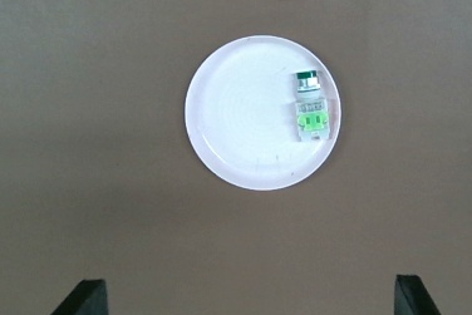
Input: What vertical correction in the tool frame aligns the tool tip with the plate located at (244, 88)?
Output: Estimate: 1.7 inches up.
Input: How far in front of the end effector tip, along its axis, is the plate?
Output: The plate: 16.9 inches.
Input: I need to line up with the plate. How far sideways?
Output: Best guess: 1.6 inches left.
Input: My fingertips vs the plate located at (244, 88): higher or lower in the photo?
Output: In the photo, the fingertips appear lower than the plate located at (244, 88).
